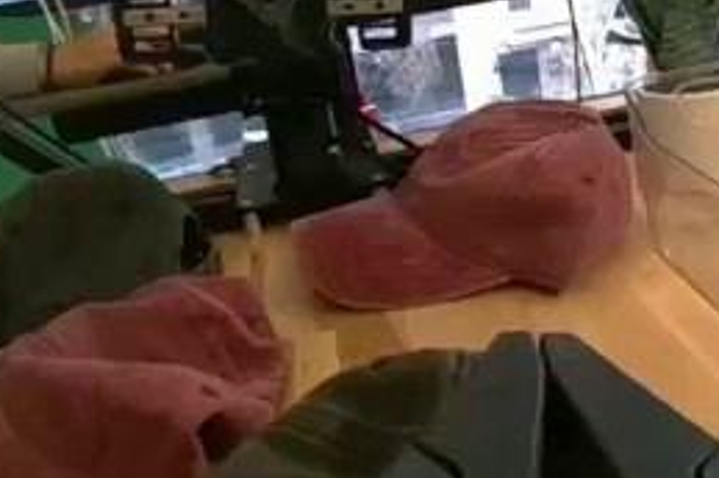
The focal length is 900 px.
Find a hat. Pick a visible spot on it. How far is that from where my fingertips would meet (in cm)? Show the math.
Where the fingertips would meet: pixel (551, 367), depth: about 10.9 cm
Hat: pixel (506, 212), depth: about 56.9 cm
Ahead = object depth - fingertip depth = 56.9 - 10.9 = 46.0 cm
Right of the fingertips: about 1.6 cm
Down from the fingertips: about -1.9 cm
Distance = sqrt(ahead^2 + right^2 + down^2) = sqrt(46.0^2 + 1.6^2 + (-1.9)^2) = 46.1 cm
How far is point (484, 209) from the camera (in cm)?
57.4
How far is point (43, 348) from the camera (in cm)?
45.3
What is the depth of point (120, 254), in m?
0.595
